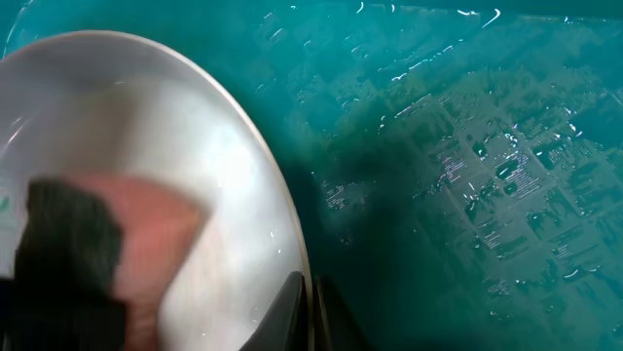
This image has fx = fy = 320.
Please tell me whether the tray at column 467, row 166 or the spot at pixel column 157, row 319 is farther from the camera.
My answer is the spot at pixel column 157, row 319.

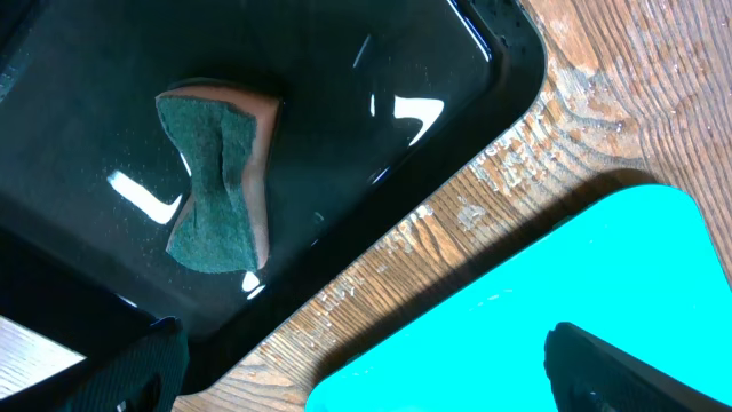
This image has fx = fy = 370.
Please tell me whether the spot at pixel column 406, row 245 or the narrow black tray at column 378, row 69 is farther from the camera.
My answer is the spot at pixel column 406, row 245.

